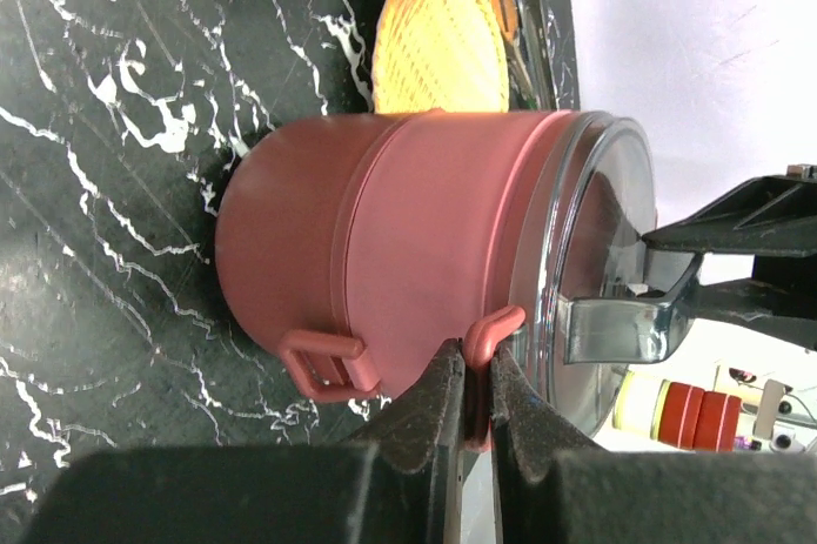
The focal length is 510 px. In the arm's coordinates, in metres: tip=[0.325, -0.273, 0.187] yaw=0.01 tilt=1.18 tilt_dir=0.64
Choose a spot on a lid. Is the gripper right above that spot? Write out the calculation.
Lid: at (591, 210)
Going straight down, the gripper lands at: (138, 273)
Gap right in the picture ≈ 0.056 m
Gap up in the picture ≈ 0.034 m
Picture right, in the arm's axes = (cos(yaw), sin(yaw)) = (cos(0.01), sin(0.01)) = (1.000, 0.010)
Picture up, in the arm's axes = (-sin(yaw), cos(yaw)) = (-0.010, 1.000)
Move = gap right · picture right + gap up · picture up = 0.056 · (1.000, 0.010) + 0.034 · (-0.010, 1.000) = (0.056, 0.035) m
Goal = tip + move = (0.325, -0.273) + (0.056, 0.035) = (0.381, -0.238) m
Distance to move = √(0.056² + 0.035²) = 0.066 m
Lined up (within 0.02 m)? 0.066 ≥ 0.02, so no
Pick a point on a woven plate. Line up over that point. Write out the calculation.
Woven plate: at (440, 65)
Going straight down, the gripper lands at: (138, 273)
Gap right in the picture ≈ 0.231 m
Gap up in the picture ≈ 0.108 m
Picture right, in the arm's axes = (cos(yaw), sin(yaw)) = (cos(0.01), sin(0.01)) = (1.000, 0.010)
Picture up, in the arm's axes = (-sin(yaw), cos(yaw)) = (-0.010, 1.000)
Move = gap right · picture right + gap up · picture up = 0.231 · (1.000, 0.010) + 0.108 · (-0.010, 1.000) = (0.230, 0.110) m
Goal = tip + move = (0.325, -0.273) + (0.230, 0.110) = (0.555, -0.163) m
Distance to move = √(0.230² + 0.110²) = 0.255 m
Lined up to begin with (within 0.02 m)? 0.255 ≥ 0.02, so no
